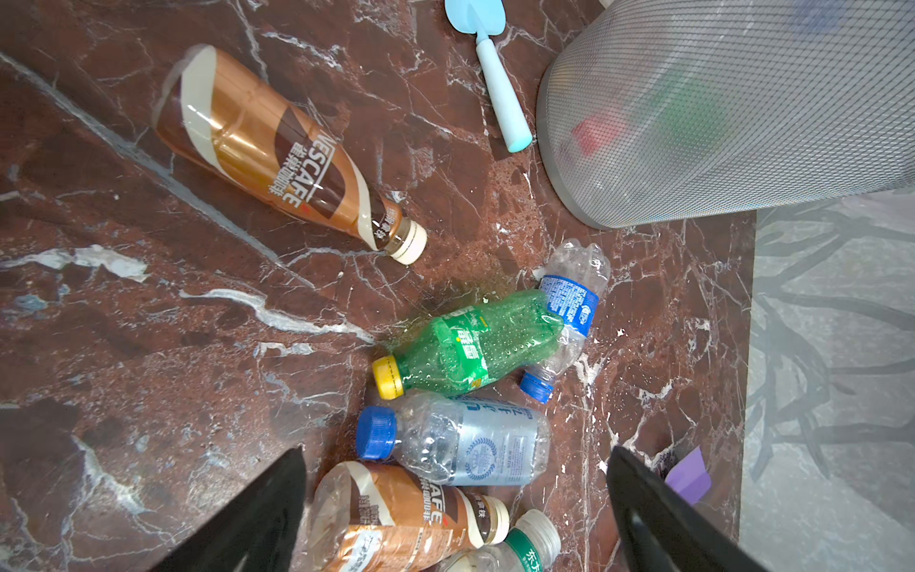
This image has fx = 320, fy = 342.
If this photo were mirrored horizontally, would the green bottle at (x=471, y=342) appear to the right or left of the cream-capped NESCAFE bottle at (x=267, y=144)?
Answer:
left
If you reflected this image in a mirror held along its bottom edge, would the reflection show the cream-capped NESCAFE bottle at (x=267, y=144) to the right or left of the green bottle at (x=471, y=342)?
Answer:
left
